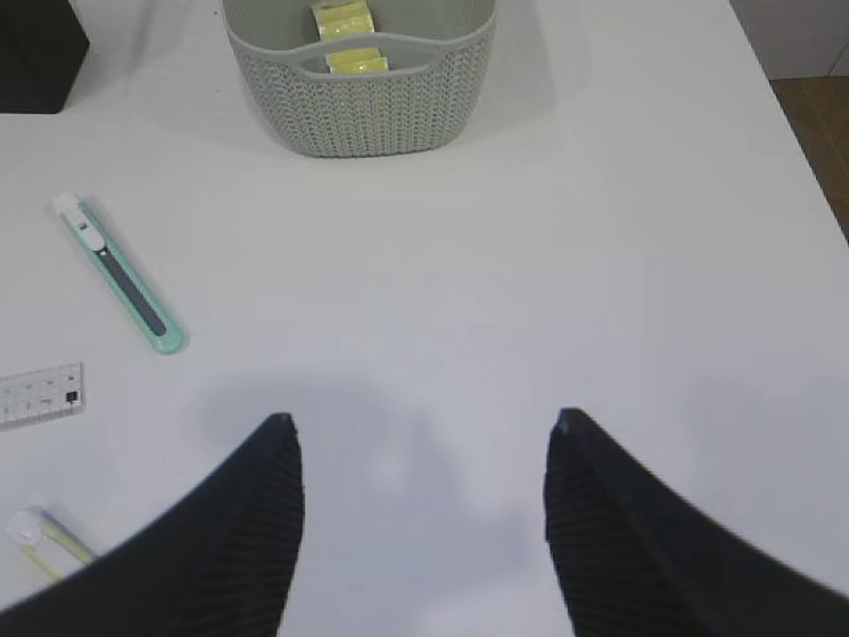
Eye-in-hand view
**Question:** Distance, please: fingertips to the basket at 411,106. (Unit: inches) Just the number.
**Answer:** 11.1

**Question:** Depth estimate for the teal-green utility knife at 161,328, please. (Unit: inches) Just the number.
**Answer:** 13.6

**Question:** I'm aiming for the teal-green utility knife at 161,328: left or right from here?
**Answer:** left

